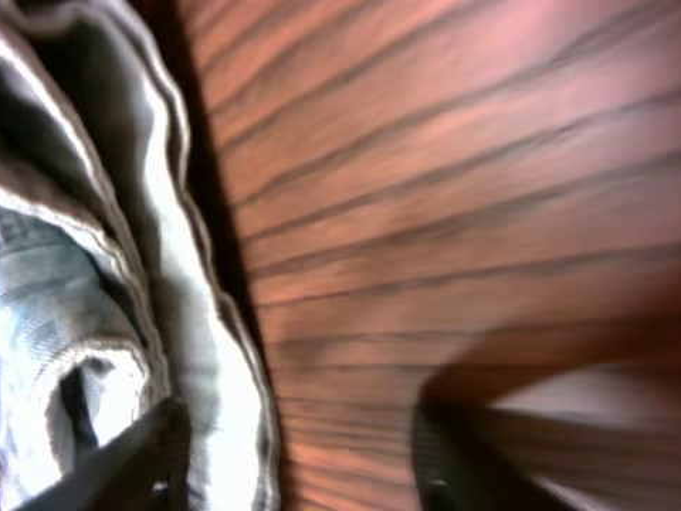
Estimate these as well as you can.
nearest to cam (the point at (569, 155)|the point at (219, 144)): The point at (569, 155).
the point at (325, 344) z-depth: 10.8 cm.
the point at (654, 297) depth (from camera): 6.9 cm.
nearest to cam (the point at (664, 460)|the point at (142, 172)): The point at (664, 460).
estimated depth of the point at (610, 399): 7.7 cm.
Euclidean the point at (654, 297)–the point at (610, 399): 1.9 cm.
